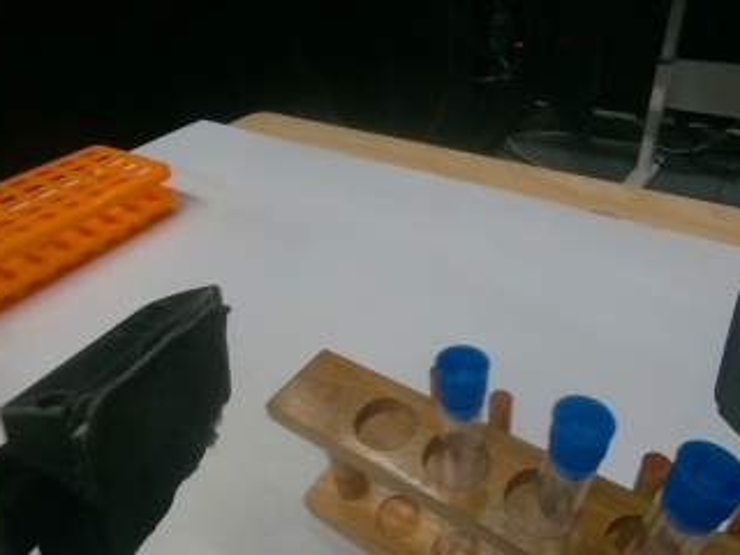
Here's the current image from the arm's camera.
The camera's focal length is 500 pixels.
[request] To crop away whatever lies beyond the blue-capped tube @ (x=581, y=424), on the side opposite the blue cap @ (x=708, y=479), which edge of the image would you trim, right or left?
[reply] left
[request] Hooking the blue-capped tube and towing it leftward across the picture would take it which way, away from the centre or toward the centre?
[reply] toward the centre
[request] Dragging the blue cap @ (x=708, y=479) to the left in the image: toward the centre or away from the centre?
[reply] toward the centre
